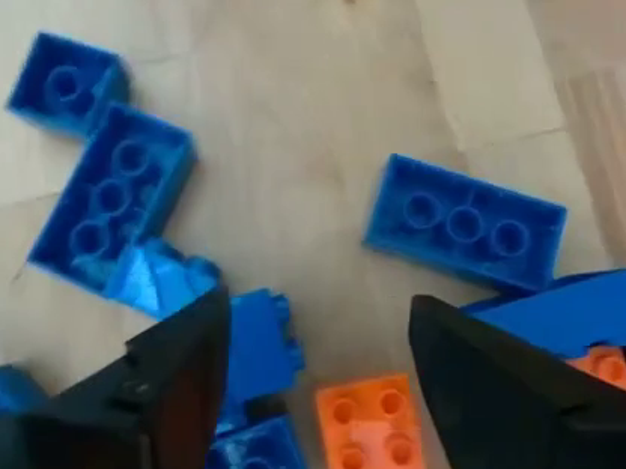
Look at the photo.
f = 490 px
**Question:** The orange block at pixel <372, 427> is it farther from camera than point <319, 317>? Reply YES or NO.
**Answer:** NO.

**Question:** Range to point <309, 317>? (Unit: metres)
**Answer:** 0.183

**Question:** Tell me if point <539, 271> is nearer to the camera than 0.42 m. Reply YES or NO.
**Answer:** YES.

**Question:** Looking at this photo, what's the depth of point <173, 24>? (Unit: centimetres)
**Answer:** 19.7

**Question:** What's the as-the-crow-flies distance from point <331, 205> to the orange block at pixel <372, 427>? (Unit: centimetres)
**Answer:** 8.1

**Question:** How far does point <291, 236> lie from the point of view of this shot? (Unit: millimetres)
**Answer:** 188

